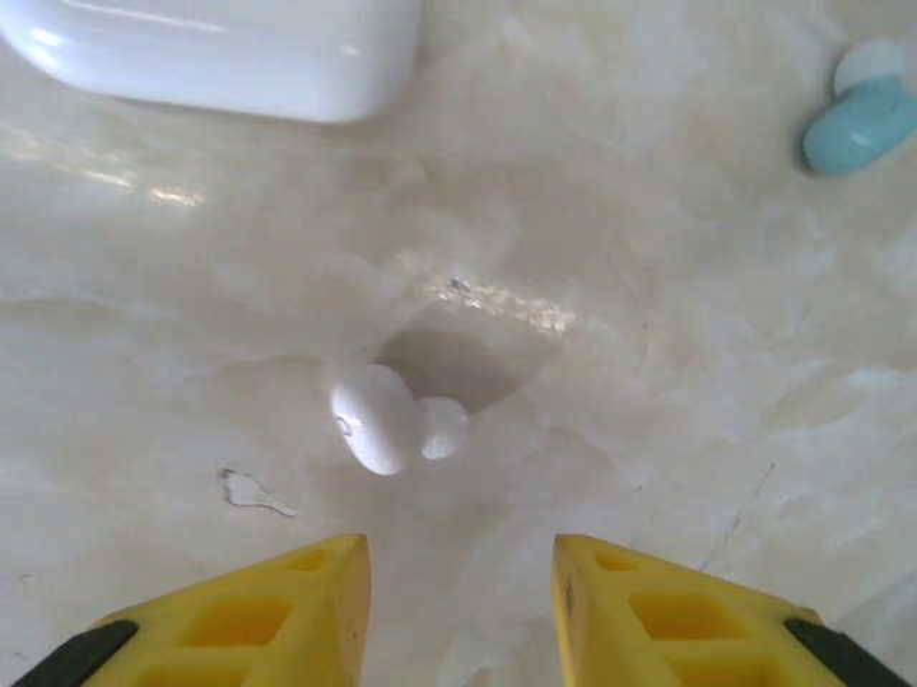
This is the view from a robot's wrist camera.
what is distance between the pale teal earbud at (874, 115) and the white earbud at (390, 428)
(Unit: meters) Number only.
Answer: 0.113
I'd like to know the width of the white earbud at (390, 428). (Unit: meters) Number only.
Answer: 0.017
